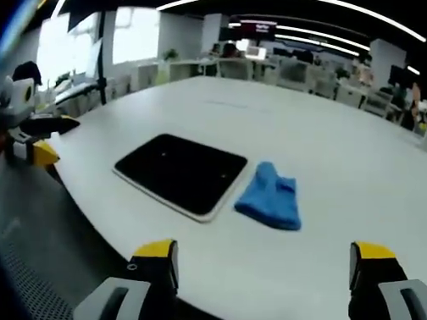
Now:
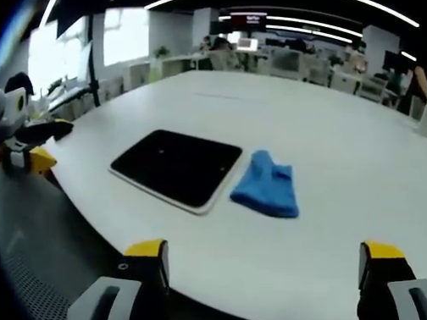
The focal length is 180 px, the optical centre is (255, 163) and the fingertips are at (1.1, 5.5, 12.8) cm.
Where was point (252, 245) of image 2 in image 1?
[253, 256]
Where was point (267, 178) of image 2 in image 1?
[271, 190]
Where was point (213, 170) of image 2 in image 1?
[216, 177]
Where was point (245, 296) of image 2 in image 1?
[244, 305]
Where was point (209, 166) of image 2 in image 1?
[214, 174]
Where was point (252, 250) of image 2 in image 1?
[253, 260]
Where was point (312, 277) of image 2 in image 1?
[310, 288]
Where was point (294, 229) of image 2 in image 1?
[295, 241]
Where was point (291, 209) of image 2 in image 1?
[293, 222]
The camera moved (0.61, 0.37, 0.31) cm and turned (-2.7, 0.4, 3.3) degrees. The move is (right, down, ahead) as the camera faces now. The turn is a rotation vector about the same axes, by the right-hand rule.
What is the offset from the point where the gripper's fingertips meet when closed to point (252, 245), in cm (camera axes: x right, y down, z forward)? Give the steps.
Match in image 1: (253, 256)
Lens distortion: too large to triangulate
Depth ≈ 19.0 cm
Right of the camera ≈ -0.3 cm
Down from the camera ≈ 9.4 cm
From the fingertips = (right, down, depth) − fingertips = (-0.3, 9.4, 19.0) − (1.1, 5.5, 12.8) = (-1.4, 3.9, 6.2) cm
Would closing now pinch that exact spot? no
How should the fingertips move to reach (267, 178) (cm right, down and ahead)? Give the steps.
Match in image 1: (271, 190)
Lens distortion: small
With the camera's turn undone = (271, 190) rotated by (2.7, -0.4, -3.3) degrees = (271, 180)
Parallax in x = 271 − 267 = 4 px, too small to triangulate
Depth ≈ 25.0 cm
Right of the camera = (x − centre x) × depth ÷ focal length = (267 − 255) × 25.0 ÷ 180 = 1.7 cm
Down from the camera = (y − centre y) × depth ÷ focal length = (178 − 163) × 25.0 ÷ 180 = 2.1 cm
From the fingertips = (right, down, depth) − fingertips = (1.7, 2.1, 25.0) − (1.1, 5.5, 12.8) = (0.6, -3.4, 12.2) cm
Would closing now pinch that exact spot? no
